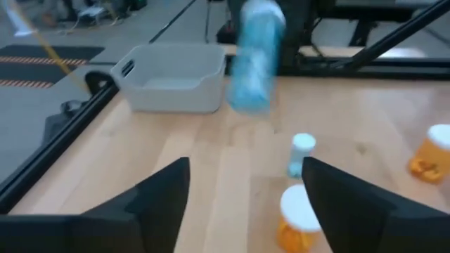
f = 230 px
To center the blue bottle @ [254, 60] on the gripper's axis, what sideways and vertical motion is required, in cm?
It's 0.4cm right and 4.8cm up.
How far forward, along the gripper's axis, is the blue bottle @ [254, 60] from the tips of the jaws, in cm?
3.2cm ahead.
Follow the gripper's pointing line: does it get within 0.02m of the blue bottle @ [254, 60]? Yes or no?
No
